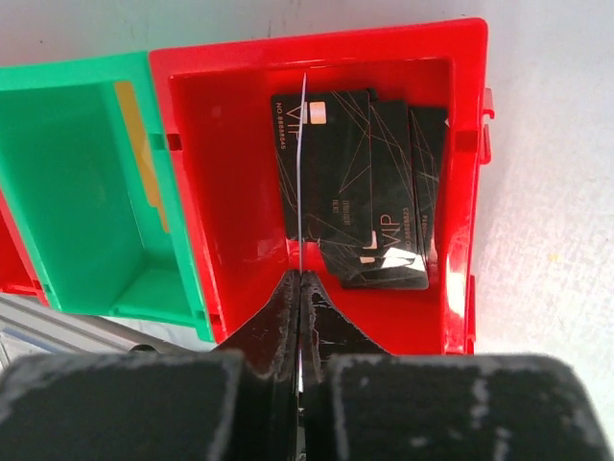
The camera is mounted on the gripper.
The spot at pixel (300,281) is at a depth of 13.2 cm.
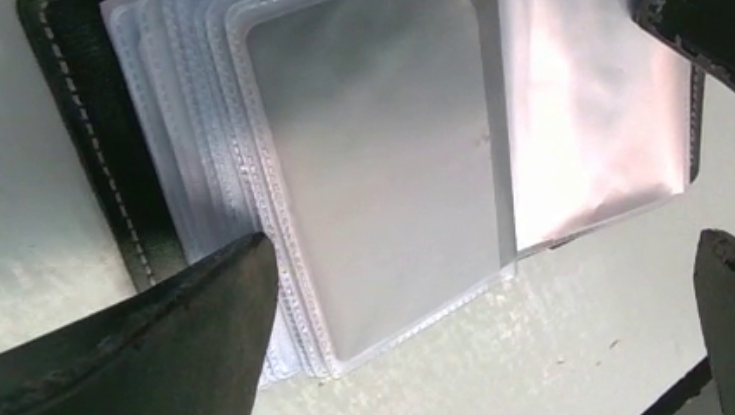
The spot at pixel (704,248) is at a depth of 13.5 cm.
